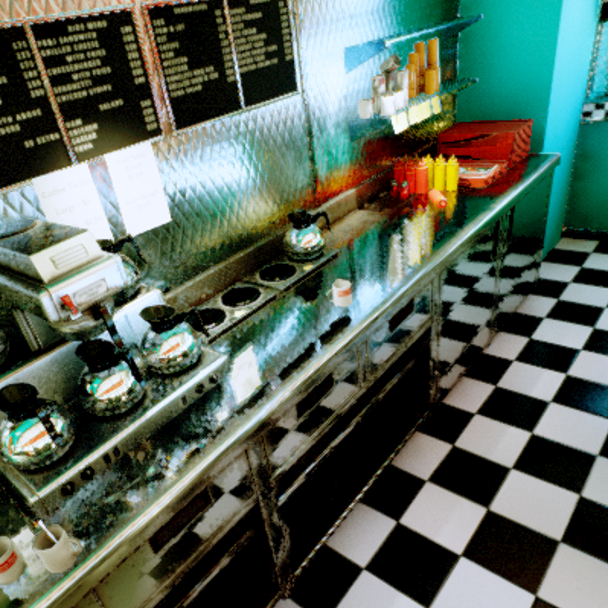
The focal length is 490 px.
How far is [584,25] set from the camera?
4255 millimetres

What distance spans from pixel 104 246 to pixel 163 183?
19.9 inches

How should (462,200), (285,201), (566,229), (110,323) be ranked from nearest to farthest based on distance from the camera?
(110,323), (285,201), (462,200), (566,229)

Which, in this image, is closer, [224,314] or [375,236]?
[224,314]

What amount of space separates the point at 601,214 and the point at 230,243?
4.08m

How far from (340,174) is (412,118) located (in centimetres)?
56

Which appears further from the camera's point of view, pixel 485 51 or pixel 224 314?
pixel 485 51

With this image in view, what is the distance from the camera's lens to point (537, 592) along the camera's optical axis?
7.24 ft

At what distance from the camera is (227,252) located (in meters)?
2.65

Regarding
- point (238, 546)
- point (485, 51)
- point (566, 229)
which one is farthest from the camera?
point (566, 229)

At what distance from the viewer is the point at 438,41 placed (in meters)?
3.97

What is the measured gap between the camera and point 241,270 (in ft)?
8.86

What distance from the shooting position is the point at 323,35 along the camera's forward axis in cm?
292

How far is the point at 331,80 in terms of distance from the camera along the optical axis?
3.05 m

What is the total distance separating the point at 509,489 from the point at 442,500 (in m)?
0.36

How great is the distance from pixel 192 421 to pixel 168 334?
1.08 feet

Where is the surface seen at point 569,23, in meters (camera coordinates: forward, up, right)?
(3.95, 2.01, 1.89)

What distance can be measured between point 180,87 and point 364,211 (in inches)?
63.7

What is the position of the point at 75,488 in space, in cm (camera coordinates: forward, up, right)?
(142, -58, -72)

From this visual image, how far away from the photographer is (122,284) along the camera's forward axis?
146 cm

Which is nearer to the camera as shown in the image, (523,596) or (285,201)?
(523,596)

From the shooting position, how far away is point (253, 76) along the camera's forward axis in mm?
2542

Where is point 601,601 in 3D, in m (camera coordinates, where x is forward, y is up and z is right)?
(2.16, -1.28, 1.27)
